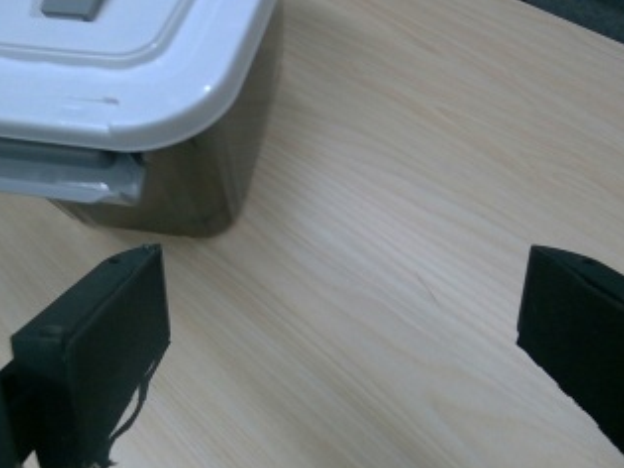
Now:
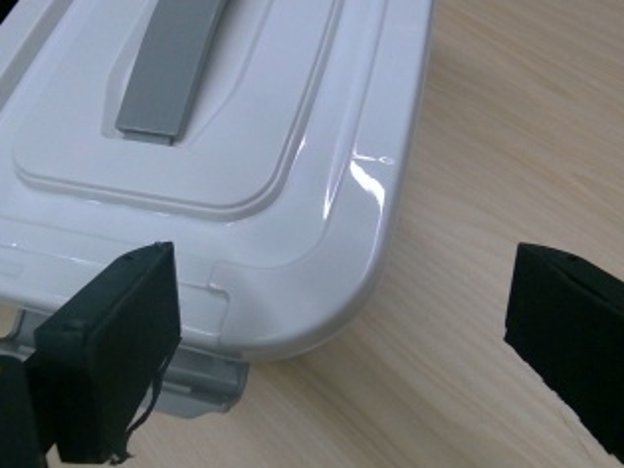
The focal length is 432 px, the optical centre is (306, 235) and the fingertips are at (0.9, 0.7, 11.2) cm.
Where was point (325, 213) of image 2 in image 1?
[195, 51]
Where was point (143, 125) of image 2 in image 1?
[62, 8]
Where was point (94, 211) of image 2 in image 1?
[22, 66]
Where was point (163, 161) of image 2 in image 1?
[78, 30]
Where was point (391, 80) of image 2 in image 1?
out of view
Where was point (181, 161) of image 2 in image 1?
[92, 30]
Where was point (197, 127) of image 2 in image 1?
[105, 11]
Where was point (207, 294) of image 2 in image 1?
[103, 103]
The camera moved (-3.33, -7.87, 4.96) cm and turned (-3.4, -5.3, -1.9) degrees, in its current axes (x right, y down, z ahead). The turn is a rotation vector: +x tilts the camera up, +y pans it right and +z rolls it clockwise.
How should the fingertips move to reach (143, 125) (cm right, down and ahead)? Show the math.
Same point in image 1: (62, 8)
Lens distortion: small
Corrected for the turn = (62, 8) rotated by (3.4, 5.3, 1.9) degrees = (113, -22)
Shift in y = -22 - 125 = -147 px
Pixels from centre = -22 - 235 = -257 px
Depth = (focal length × move down - pixels from centre × move ahead) / shift = (432 × (-7.87) - (-257) × 4.96) / (-147) = (-3399.84 - (-1274.72)) / (-147) = -2125.12 / (-147) = 14.5 cm
Right of the camera = (x - centre x) × depth / focal length = (143 - 306) × 14.5 / 432 = -5.5 cm
Down from the camera = (y - centre y) × depth / focal length = (125 - 235) × 14.5 / 432 = -3.7 cm
Offset = (right, down, depth) - fingertips = (-5.5, -3.7, 14.5) - (0.9, 0.7, 11.2) = (-6.4, -4.4, 3.3) cm
Between the fingers? no
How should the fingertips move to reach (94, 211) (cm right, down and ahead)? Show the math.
Same point in image 1: (22, 66)
Lens distortion: small
Corrected for the turn = (22, 66) rotated by (3.4, 5.3, 1.9) degrees = (76, 37)
Shift in y = 37 - 211 = -174 px
Pixels from centre = 37 - 235 = -198 px
Depth = (focal length × move down - pixels from centre × move ahead) / shift = (432 × (-7.87) - (-198) × 4.96) / (-174) = (-3399.84 - (-982.08)) / (-174) = -2417.76 / (-174) = 13.9 cm
Right of the camera = (x - centre x) × depth / focal length = (94 - 306) × 13.9 / 432 = -6.8 cm
Down from the camera = (y - centre y) × depth / focal length = (211 - 235) × 13.9 / 432 = -0.8 cm
Offset = (right, down, depth) - fingertips = (-6.8, -0.8, 13.9) - (0.9, 0.7, 11.2) = (-7.7, -1.5, 2.7) cm
Between the fingers? no
